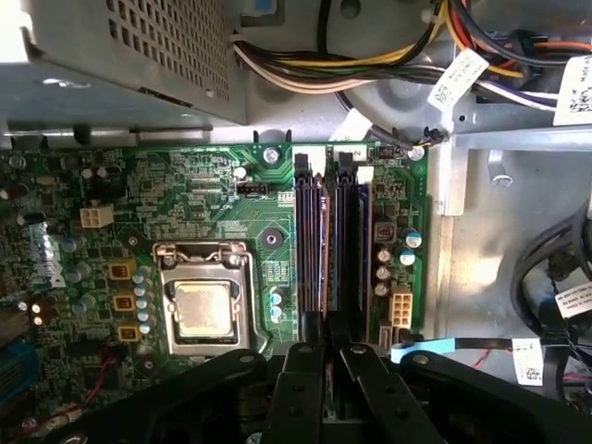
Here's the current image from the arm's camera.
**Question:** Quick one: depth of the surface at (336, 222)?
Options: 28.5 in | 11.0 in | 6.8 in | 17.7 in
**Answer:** 6.8 in

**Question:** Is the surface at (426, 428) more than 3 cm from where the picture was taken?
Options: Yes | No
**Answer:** Yes

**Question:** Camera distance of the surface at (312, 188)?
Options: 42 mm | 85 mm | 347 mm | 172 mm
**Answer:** 172 mm

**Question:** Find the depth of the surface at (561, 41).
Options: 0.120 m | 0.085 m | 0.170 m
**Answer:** 0.170 m

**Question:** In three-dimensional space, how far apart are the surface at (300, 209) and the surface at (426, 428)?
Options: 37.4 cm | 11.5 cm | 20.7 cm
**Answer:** 11.5 cm

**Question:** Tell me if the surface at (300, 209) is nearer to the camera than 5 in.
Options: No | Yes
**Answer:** No

